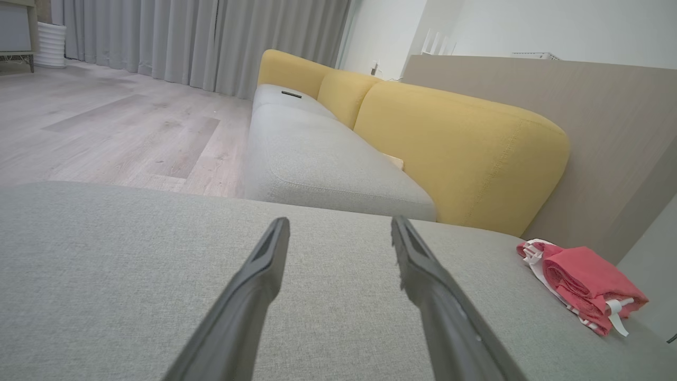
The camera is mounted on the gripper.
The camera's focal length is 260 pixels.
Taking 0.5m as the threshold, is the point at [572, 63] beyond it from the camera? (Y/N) Y
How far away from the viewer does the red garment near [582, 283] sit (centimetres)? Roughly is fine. 38cm
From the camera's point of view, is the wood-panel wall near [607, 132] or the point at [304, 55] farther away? the point at [304, 55]
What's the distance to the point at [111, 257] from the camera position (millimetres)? 244mm
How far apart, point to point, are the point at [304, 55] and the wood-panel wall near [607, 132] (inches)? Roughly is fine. 135in
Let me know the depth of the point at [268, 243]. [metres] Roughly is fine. 0.10m
